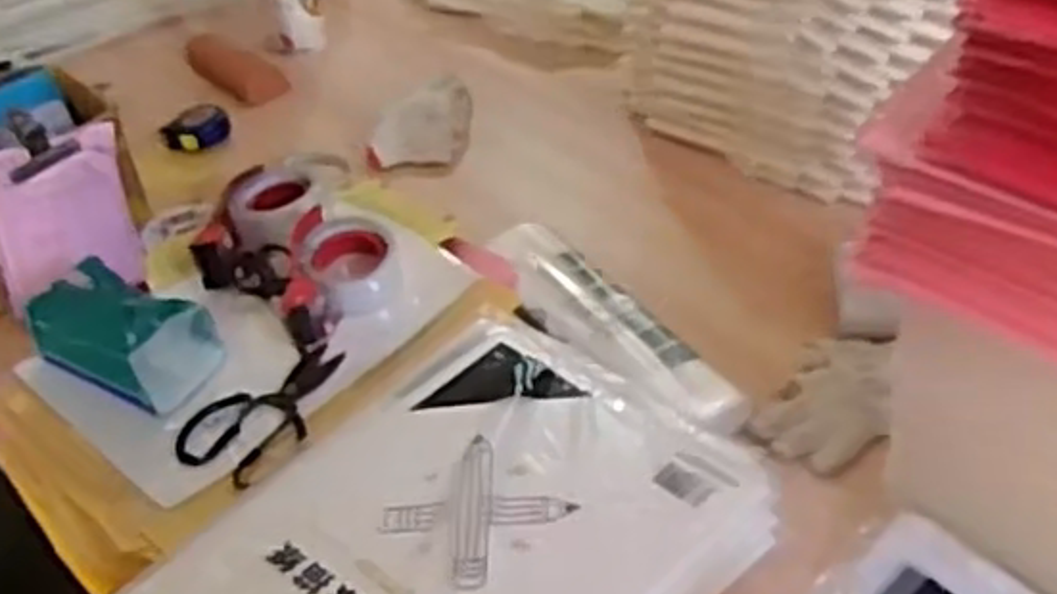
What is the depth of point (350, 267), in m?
1.151
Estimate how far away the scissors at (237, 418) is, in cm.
108.8
